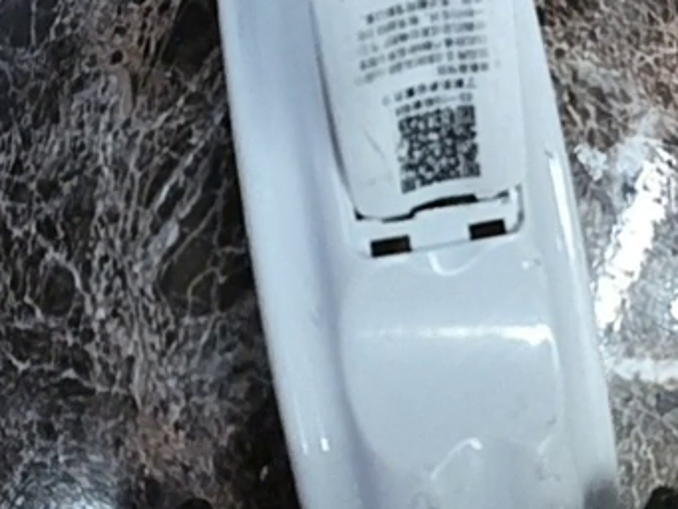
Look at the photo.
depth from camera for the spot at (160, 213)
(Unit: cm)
10.7
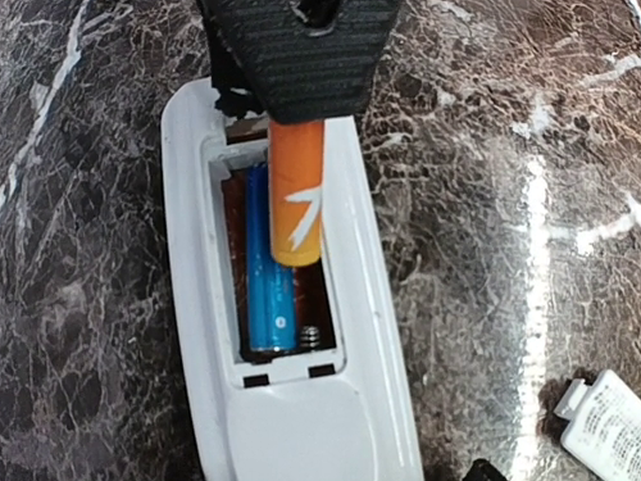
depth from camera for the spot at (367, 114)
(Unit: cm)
12.1
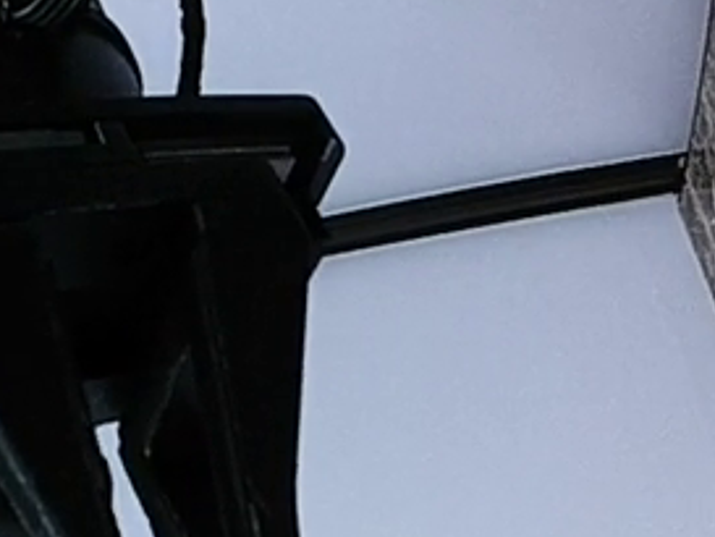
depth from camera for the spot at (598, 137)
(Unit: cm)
88.4
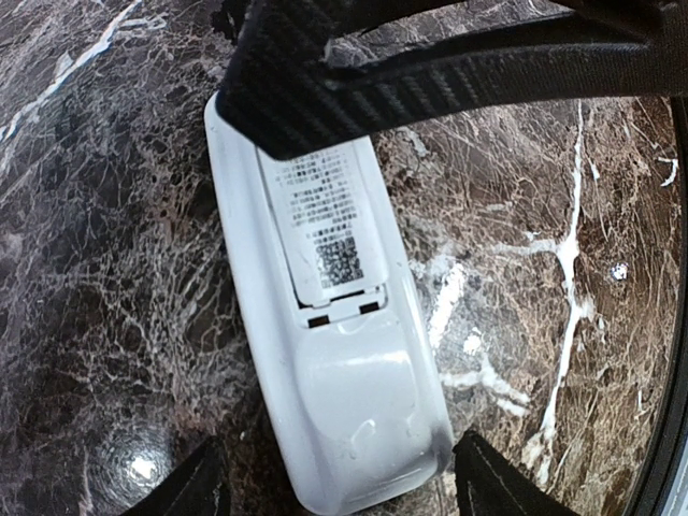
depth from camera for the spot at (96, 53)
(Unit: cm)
11.1
